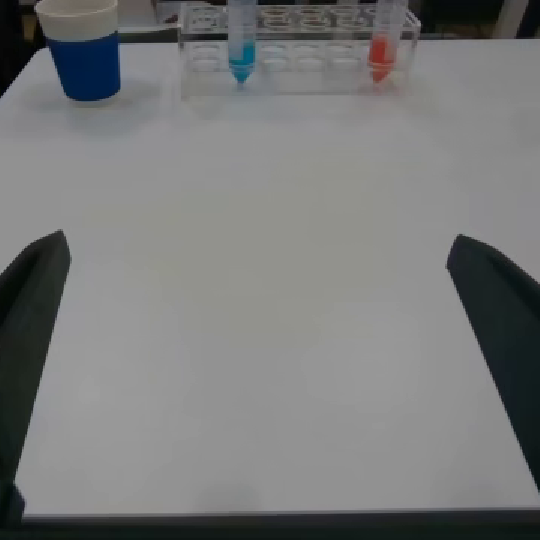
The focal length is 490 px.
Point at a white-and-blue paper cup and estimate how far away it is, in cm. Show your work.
Pixel: (81, 23)
Opposite edges: (51, 51), (119, 49)
Span in pixels = √((119 − 51)² + (51 − 49)²) = 68 px
True span ≈ 6.4 cm
Depth = focal length × true span ÷ span in pixels = 490 × 6.4 ÷ 68 = 46.1 cm
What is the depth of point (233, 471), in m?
0.23
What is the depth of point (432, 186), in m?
0.39
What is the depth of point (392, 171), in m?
0.41
